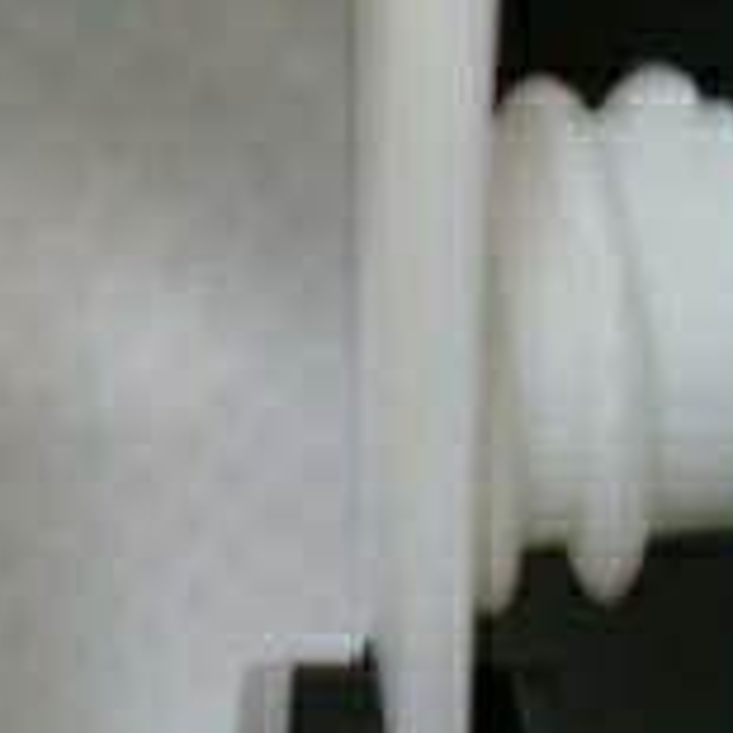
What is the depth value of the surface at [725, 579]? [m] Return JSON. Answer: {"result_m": 0.116}
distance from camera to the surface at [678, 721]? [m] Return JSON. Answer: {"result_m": 0.122}
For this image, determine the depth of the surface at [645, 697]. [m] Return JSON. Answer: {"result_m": 0.120}
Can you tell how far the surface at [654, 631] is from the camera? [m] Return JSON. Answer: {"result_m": 0.117}
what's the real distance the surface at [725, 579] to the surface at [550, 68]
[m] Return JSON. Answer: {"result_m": 0.055}
